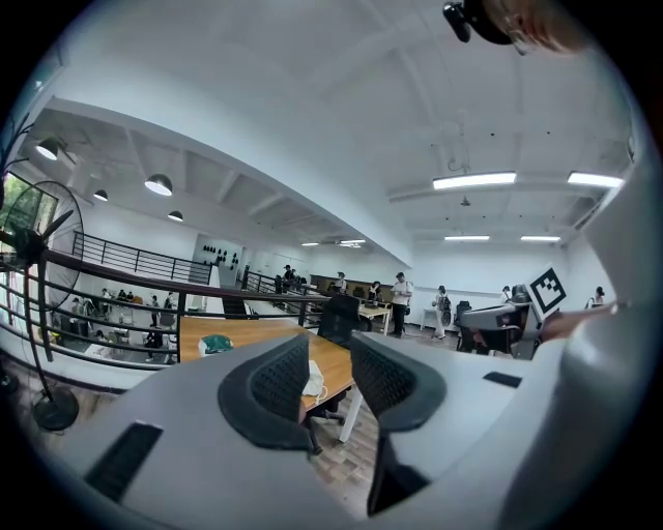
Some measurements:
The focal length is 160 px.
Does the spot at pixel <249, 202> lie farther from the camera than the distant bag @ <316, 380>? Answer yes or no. yes
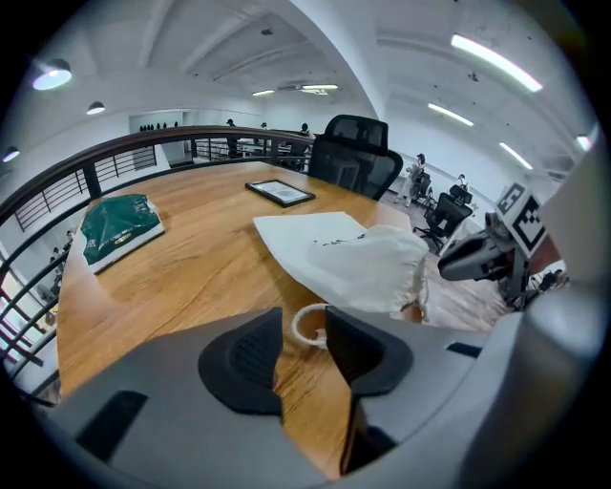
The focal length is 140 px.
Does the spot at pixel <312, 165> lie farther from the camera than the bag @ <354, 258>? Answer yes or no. yes
